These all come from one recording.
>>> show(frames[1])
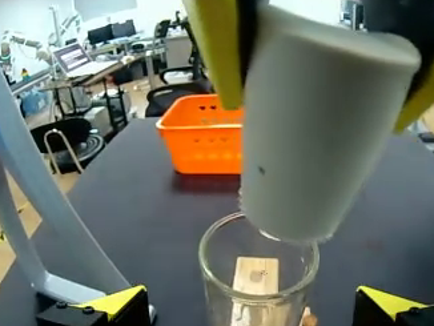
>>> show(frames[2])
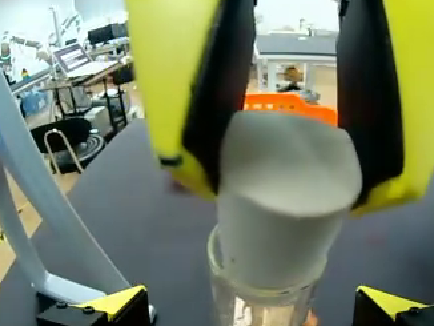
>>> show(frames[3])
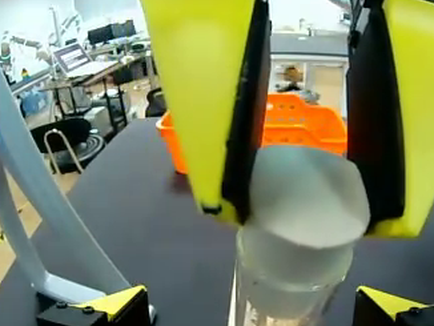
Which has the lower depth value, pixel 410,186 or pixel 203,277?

pixel 410,186

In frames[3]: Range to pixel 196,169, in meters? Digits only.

0.073

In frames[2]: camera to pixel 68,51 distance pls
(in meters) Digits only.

1.848

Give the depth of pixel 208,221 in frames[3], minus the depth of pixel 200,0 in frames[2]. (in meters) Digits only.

0.289

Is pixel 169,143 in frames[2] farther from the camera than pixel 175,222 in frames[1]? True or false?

False.

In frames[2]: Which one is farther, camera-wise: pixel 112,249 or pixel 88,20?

pixel 88,20

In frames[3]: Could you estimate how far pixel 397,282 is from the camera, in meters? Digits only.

0.236

